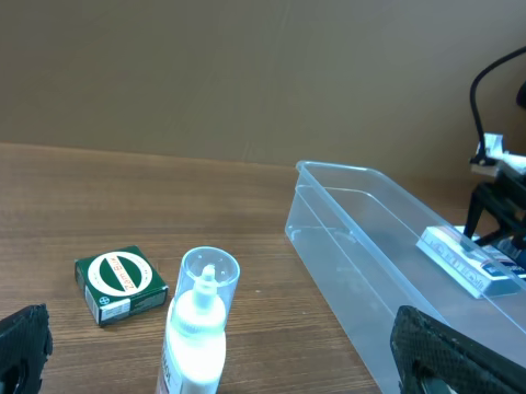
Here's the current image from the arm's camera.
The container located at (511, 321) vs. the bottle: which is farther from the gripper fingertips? the container
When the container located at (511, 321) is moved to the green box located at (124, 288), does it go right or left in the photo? left
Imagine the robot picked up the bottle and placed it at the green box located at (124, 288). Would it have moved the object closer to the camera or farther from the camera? farther
